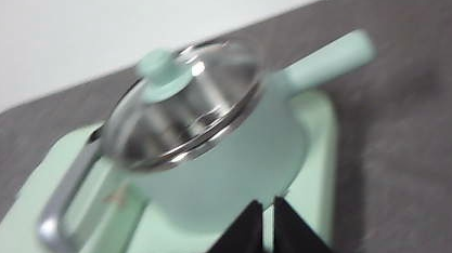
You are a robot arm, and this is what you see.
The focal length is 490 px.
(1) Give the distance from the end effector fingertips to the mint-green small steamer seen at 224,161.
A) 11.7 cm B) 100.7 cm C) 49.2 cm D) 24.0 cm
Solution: D) 24.0 cm
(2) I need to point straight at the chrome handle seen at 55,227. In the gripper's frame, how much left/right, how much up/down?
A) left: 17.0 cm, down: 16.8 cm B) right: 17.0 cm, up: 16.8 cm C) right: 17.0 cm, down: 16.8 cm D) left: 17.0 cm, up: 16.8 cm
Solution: A) left: 17.0 cm, down: 16.8 cm
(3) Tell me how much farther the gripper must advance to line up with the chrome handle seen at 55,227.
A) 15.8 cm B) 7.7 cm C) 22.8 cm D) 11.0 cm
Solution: C) 22.8 cm
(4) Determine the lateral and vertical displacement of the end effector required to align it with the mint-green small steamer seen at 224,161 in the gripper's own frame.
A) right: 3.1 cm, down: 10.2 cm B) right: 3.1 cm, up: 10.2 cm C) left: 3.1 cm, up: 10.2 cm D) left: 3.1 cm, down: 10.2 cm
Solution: D) left: 3.1 cm, down: 10.2 cm
